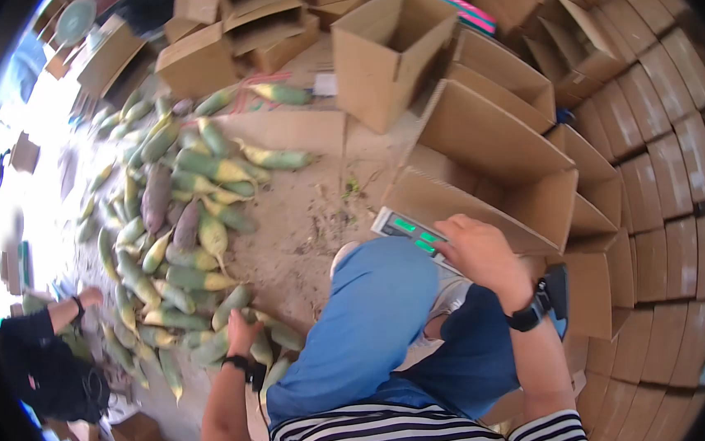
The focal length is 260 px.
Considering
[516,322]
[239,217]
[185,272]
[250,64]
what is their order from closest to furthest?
[516,322], [185,272], [239,217], [250,64]

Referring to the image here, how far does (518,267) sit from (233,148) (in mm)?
774

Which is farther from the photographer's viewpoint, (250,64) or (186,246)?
(250,64)

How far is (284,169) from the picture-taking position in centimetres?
72.9

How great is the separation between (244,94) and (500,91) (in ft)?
2.691

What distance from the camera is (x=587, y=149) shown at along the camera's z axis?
0.524m

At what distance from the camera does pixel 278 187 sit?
2.390 ft

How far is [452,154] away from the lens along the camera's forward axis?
617 mm

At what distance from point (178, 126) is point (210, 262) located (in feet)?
1.580

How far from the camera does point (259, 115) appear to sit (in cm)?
72.2

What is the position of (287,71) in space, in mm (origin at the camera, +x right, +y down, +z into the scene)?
(-250, -556, 814)

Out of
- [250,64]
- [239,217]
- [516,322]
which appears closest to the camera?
[516,322]

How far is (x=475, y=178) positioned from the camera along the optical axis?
0.632 metres

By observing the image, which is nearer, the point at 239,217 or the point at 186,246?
the point at 186,246

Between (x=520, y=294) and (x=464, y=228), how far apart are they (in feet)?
0.392

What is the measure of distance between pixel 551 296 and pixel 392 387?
28.7 centimetres

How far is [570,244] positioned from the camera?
54.7 centimetres

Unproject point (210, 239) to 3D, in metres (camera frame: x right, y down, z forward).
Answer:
(-0.396, 0.053, 0.629)

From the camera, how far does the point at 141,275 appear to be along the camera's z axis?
548mm

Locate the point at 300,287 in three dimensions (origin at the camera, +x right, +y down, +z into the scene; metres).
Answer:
(-0.147, 0.191, 0.696)

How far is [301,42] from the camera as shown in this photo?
2.514 ft

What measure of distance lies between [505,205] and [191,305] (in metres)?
0.887
